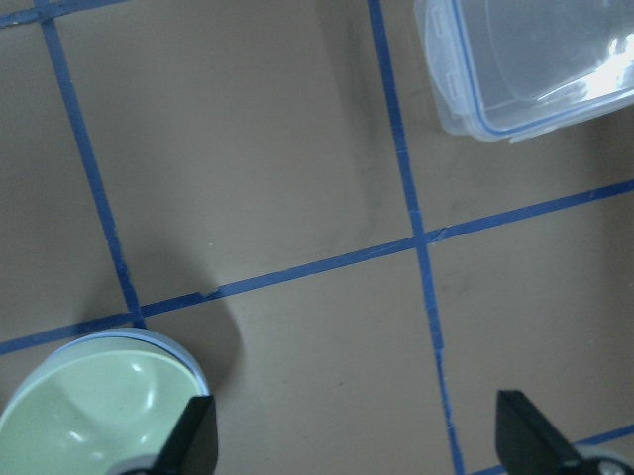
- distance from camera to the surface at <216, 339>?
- 0.387 meters
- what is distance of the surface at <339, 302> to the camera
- 0.392 meters
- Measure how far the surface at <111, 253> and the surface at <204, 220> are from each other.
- 0.078 meters
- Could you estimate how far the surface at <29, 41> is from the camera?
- 0.334 meters
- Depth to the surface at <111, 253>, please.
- 0.366 meters
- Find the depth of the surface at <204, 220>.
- 0.369 meters
